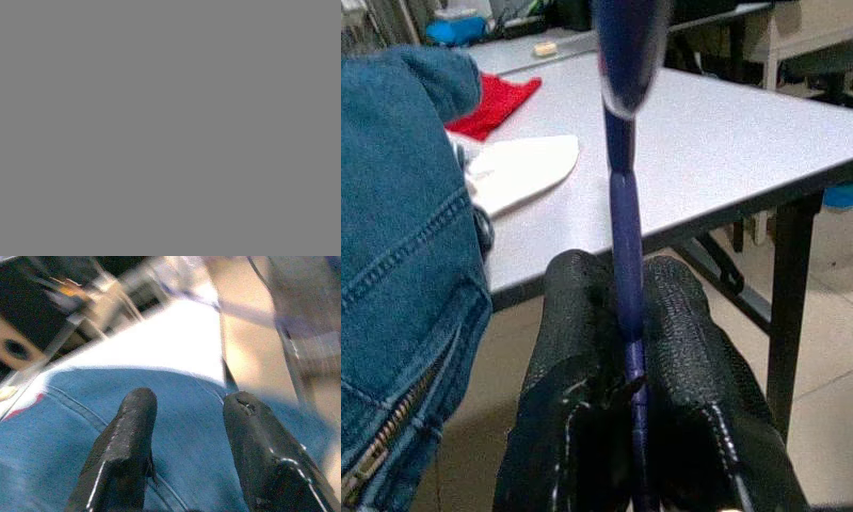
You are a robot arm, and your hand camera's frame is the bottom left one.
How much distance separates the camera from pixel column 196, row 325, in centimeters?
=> 43.1
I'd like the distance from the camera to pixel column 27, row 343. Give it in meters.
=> 0.852
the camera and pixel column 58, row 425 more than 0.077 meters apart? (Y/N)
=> Y
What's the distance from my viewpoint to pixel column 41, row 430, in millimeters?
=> 157
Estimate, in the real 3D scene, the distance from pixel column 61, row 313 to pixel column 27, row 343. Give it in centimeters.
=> 21.0
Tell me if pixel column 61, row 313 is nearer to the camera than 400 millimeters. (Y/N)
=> N
